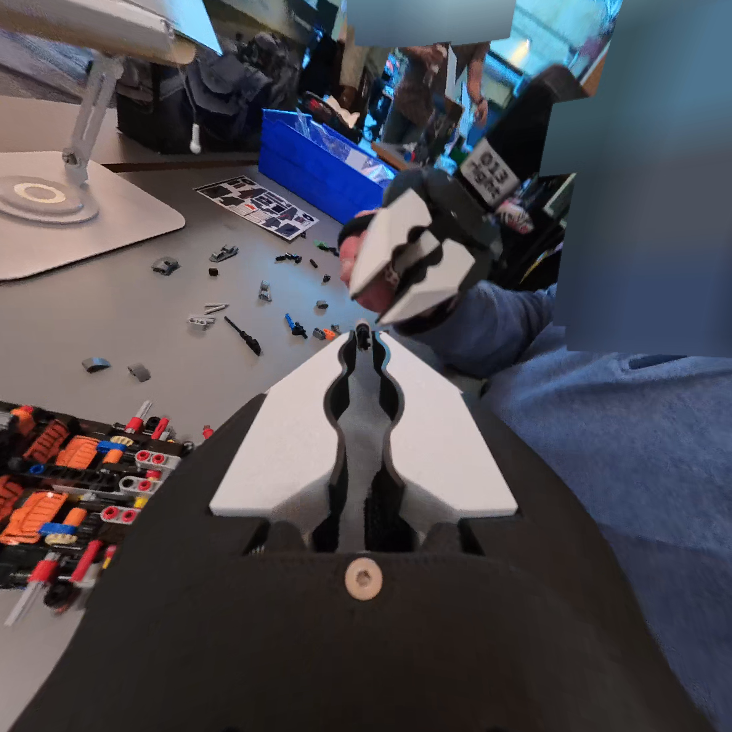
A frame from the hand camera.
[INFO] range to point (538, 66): 4.479 metres.
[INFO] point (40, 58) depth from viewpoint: 2.146 metres.
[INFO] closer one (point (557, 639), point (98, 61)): Point (557, 639).
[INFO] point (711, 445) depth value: 0.184 metres.
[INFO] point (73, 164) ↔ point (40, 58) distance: 3.273 metres.
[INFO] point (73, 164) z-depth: 0.344 metres.
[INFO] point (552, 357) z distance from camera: 0.321 metres.
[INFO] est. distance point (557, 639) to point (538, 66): 6.733 metres.
